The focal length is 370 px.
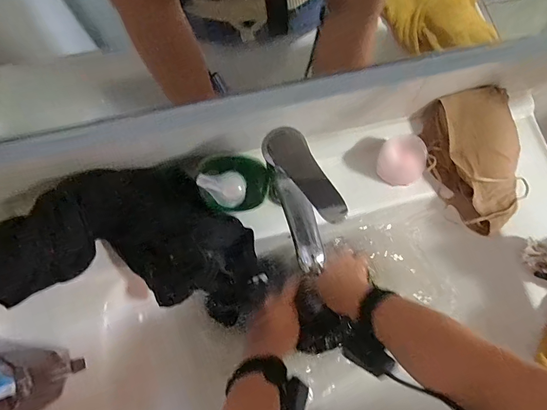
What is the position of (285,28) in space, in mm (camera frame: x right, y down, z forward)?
(20, -271, 563)

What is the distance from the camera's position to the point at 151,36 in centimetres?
44.2

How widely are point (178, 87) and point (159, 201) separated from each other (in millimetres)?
148

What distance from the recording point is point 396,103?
0.530 m

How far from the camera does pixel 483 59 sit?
0.542 meters

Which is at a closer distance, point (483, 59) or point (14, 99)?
point (483, 59)

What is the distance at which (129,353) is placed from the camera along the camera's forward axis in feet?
1.689

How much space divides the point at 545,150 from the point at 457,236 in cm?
18.3

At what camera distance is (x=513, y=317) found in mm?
489

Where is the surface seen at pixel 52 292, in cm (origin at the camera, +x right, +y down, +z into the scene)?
(-27.9, 11.1, 49.7)

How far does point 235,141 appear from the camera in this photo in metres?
0.512

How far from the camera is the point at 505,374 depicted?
300mm

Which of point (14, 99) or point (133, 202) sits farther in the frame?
point (14, 99)

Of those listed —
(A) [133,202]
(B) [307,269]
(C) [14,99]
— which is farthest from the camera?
(C) [14,99]

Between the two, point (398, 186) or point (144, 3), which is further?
point (398, 186)

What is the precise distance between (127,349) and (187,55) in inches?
15.43

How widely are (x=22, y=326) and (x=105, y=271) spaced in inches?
4.37

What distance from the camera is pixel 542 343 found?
1.482 feet

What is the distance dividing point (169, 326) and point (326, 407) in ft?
0.795

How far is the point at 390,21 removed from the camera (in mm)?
590

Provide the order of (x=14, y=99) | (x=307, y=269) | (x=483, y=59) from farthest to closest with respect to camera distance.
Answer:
(x=14, y=99), (x=483, y=59), (x=307, y=269)

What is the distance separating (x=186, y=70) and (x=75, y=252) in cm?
25.3

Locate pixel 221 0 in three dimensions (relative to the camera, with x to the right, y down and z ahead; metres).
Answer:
(-0.070, -0.278, 0.505)
